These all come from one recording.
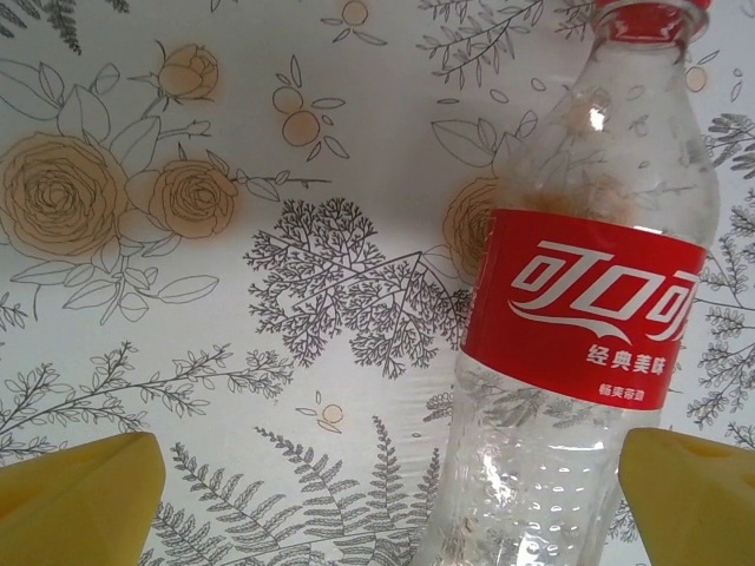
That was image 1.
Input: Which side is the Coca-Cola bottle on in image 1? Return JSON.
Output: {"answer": "right"}
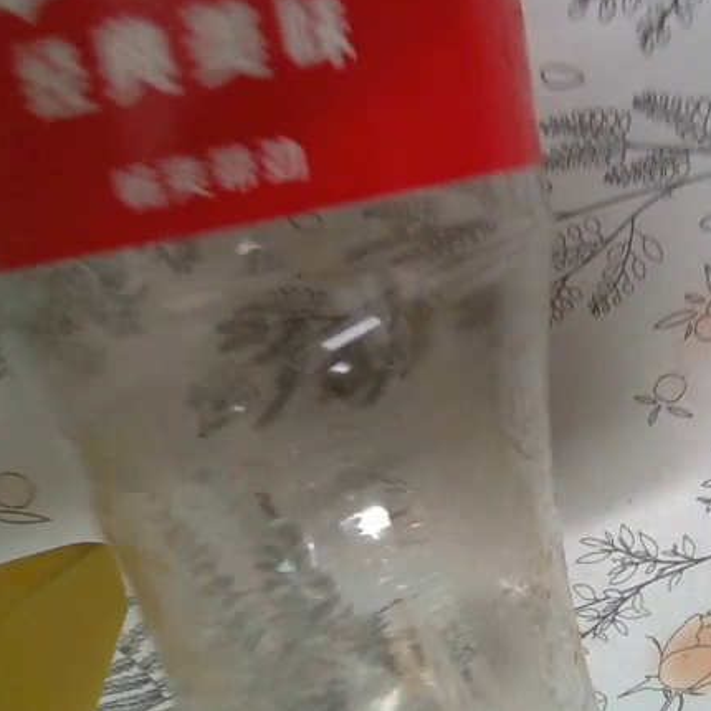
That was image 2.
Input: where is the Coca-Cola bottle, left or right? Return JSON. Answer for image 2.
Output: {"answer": "left"}
